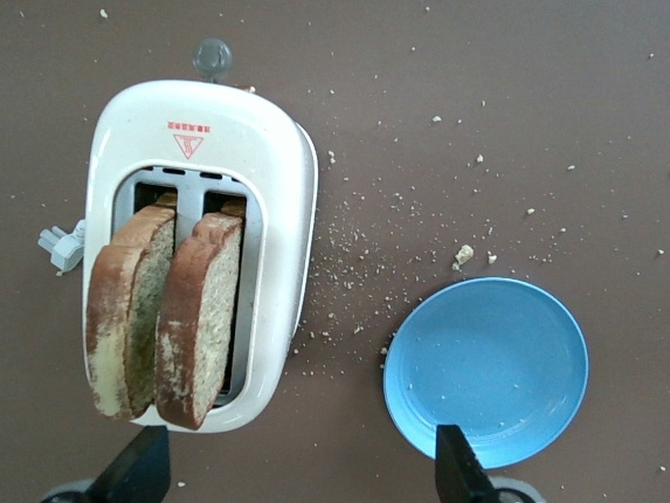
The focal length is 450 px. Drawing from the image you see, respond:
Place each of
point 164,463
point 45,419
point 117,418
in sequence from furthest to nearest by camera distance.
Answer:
1. point 45,419
2. point 117,418
3. point 164,463

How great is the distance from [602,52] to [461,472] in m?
0.427

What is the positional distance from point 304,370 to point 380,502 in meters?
0.174

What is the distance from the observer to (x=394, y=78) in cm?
40.9

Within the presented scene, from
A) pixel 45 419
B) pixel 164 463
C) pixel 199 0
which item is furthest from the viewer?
pixel 45 419

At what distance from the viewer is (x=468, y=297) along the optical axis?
1.411ft

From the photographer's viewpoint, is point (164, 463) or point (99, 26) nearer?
point (164, 463)

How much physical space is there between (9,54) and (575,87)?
50.6 cm

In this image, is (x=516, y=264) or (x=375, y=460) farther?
(x=375, y=460)

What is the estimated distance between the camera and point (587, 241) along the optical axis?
1.428 feet

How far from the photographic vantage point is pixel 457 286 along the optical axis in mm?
415

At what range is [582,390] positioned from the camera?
43.3 centimetres

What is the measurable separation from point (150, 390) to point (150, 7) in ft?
1.083

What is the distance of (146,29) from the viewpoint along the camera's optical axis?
39.9cm

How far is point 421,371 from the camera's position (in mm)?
450

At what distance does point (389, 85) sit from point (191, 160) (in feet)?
0.727

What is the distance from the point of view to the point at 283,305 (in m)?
0.283

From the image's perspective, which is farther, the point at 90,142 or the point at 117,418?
the point at 90,142

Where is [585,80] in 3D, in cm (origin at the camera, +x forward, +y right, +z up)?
(41.0, 22.6, 15.4)

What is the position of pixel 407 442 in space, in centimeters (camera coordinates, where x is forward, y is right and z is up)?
(46.9, 7.6, -20.1)

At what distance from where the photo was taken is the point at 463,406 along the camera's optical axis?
458 millimetres

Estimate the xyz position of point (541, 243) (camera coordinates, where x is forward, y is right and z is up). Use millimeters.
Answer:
(435, 199, 7)

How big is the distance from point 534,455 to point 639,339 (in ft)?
0.526
